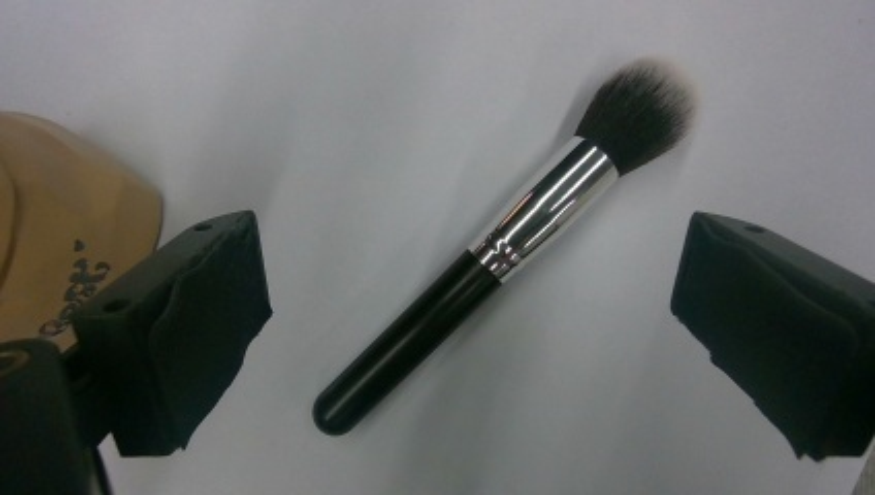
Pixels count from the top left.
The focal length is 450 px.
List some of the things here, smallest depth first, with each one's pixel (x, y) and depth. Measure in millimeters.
1. brown cardboard object: [73, 219], 122 mm
2. black makeup brush: [644, 108], 132 mm

